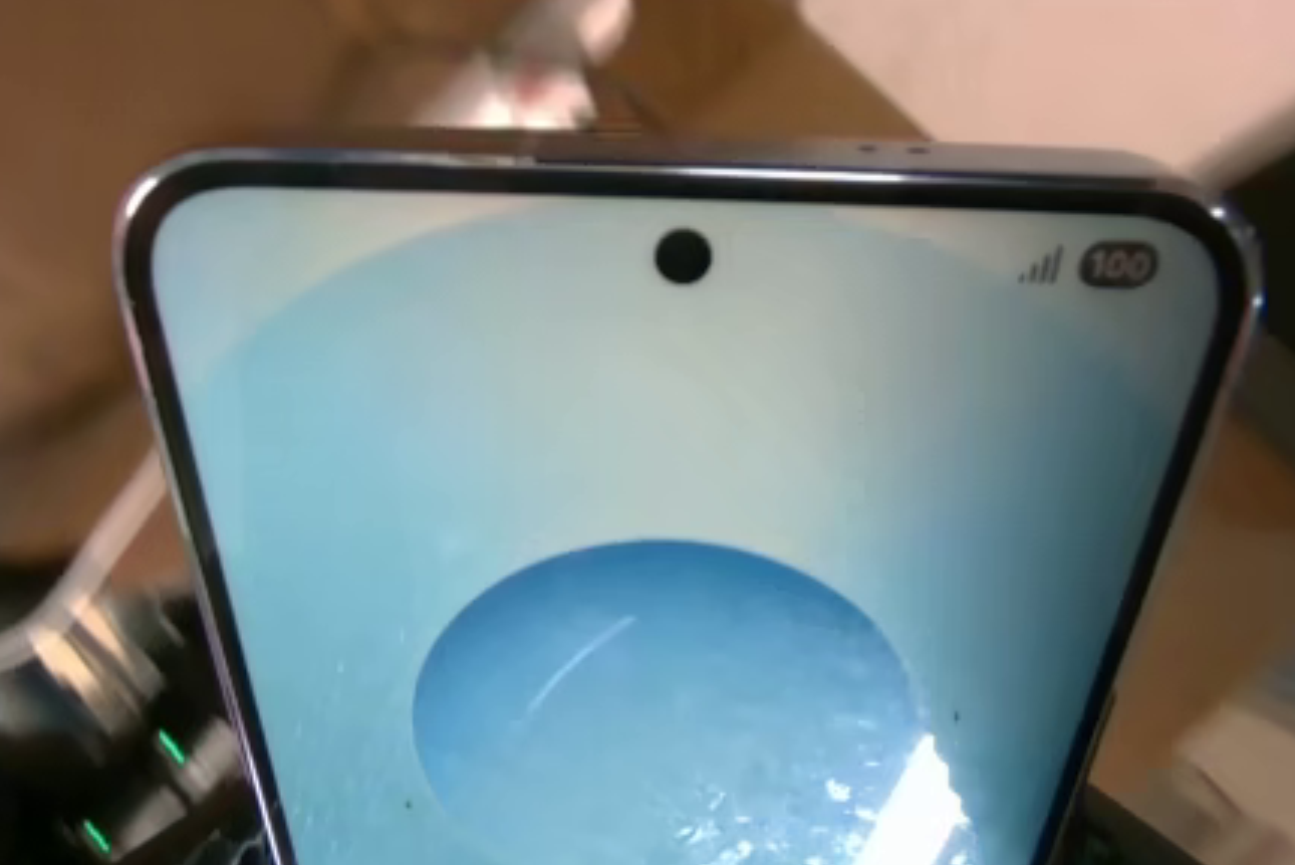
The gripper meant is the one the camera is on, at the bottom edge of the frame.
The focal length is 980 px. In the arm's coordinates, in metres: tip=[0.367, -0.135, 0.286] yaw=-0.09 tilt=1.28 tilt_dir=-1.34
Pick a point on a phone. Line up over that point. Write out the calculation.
Phone: pixel (679, 435)
Going straight down, the gripper lands at: (638, 839)
Gap right in the picture ≈ 0.031 m
Gap up in the picture ≈ 0.027 m
Picture right, in the arm's axes = (cos(yaw), sin(yaw)) = (cos(-0.09), sin(-0.09)) = (0.996, -0.090)
Picture up, in the arm's axes = (-sin(yaw), cos(yaw)) = (0.090, 0.996)
Move = gap right × picture right + gap up × picture up = 0.031 × (0.996, -0.090) + 0.027 × (0.090, 0.996) = (0.033, 0.024) m
Goal = tip + move = (0.367, -0.135) + (0.033, 0.024) = (0.400, -0.111) m
Length of the move = √(0.033² + 0.024²) = 0.041 m
Lined up before the move (within 0.02 m)? 0.041 ≥ 0.02, so no
